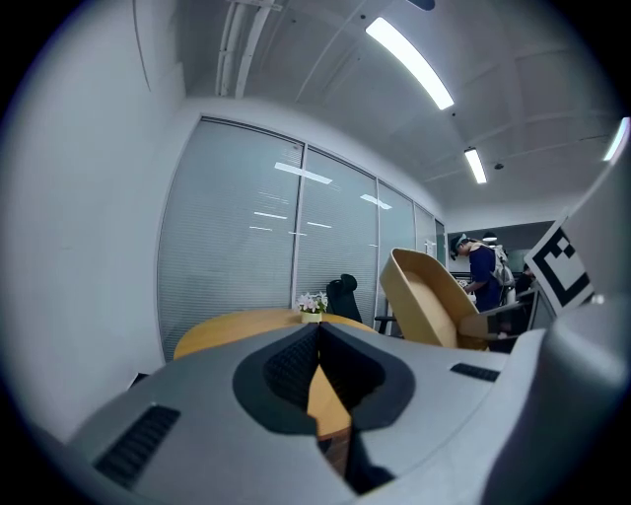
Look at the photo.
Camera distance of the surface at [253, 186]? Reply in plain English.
Roughly 110.8 cm from the viewpoint.
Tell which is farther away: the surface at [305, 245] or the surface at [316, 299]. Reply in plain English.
The farther one is the surface at [305, 245].
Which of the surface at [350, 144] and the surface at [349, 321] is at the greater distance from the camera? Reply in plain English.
The surface at [350, 144], it's more distant.
